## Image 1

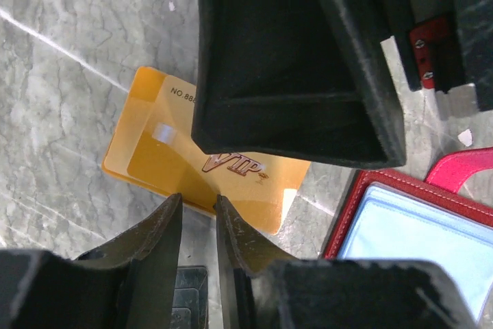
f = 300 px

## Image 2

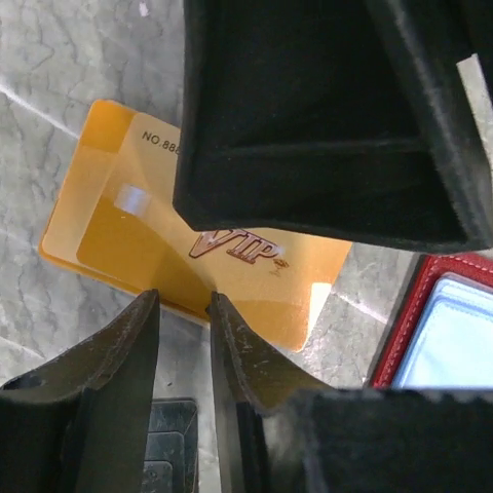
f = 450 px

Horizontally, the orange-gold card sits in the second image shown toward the left.
